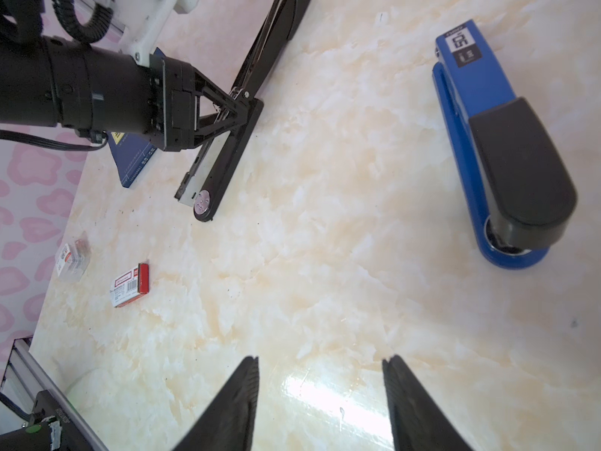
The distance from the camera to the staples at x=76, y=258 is 471 millimetres.
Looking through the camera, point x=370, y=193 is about 209 millimetres away.
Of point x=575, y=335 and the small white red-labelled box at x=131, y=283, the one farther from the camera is the small white red-labelled box at x=131, y=283.
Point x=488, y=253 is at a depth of 150 millimetres.
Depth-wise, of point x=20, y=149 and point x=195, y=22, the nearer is point x=195, y=22.
